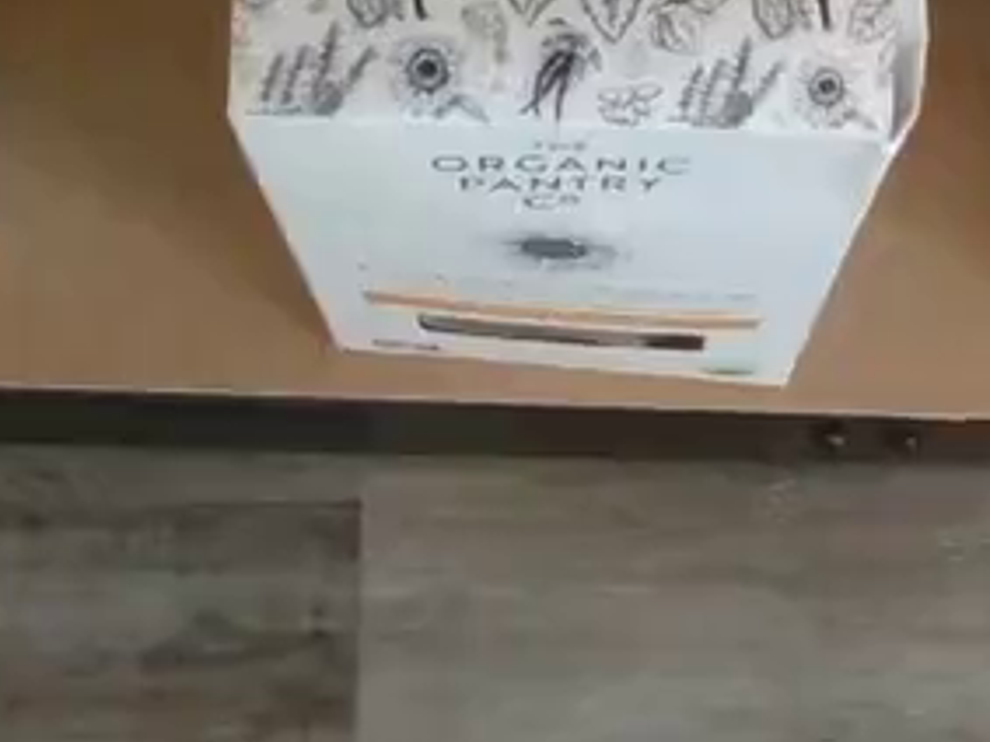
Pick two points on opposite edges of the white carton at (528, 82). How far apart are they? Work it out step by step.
Actual span ≈ 12.3 cm
Endpoints: (232, 60), (916, 113)
Span in the image = √((916 - 232)² + (113 - 60)²) = 686 px
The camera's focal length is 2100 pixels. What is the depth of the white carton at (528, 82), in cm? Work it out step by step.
Distance = focal length × actual span / span in the image = 2100 × 12.3 / 686 = 37.7 cm
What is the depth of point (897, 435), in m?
0.575
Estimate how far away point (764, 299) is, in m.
0.475
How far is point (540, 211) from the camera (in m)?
0.418
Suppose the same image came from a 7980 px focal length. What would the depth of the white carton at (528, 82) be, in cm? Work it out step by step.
Distance = focal length × actual span / span in the image = 7980 × 12.3 / 686 = 143.1 cm
